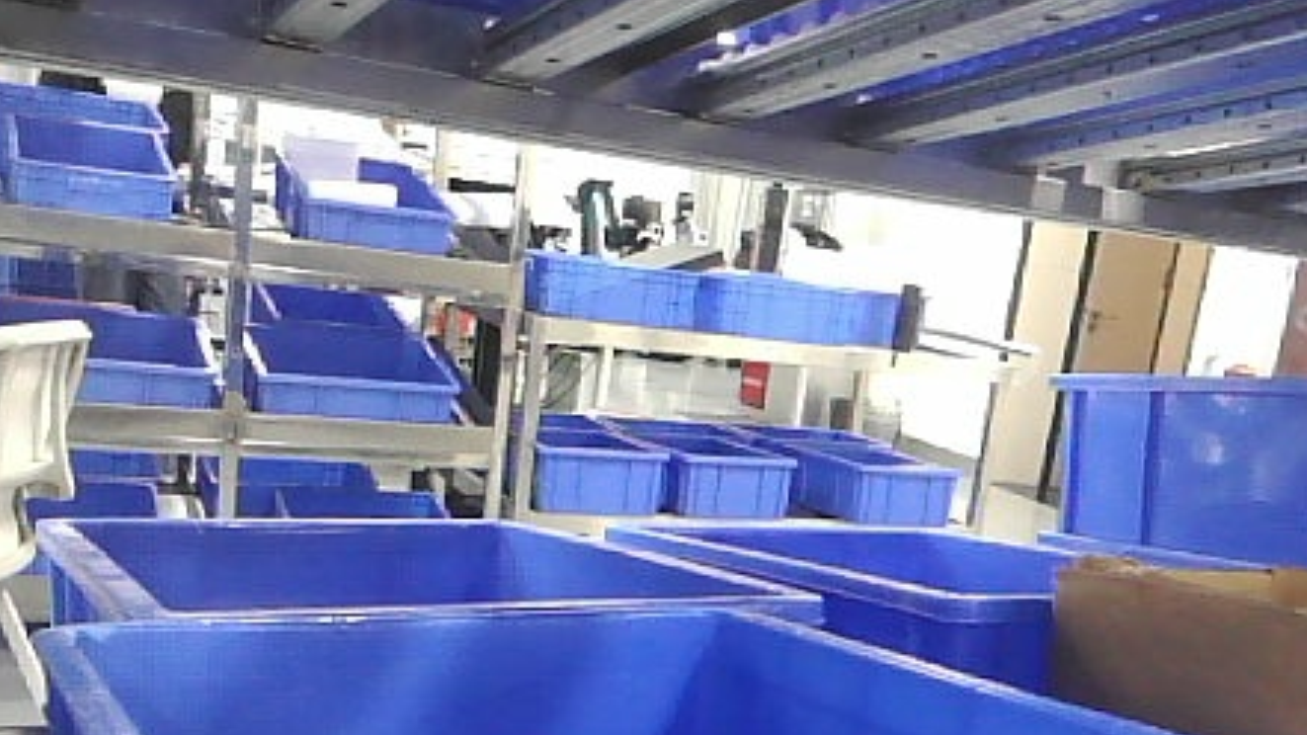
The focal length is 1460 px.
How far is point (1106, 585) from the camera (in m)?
0.799
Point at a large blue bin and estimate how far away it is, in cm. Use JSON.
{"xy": [170, 567], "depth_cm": 101.6}
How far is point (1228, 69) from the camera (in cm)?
95.7
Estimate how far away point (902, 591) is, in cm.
86.6
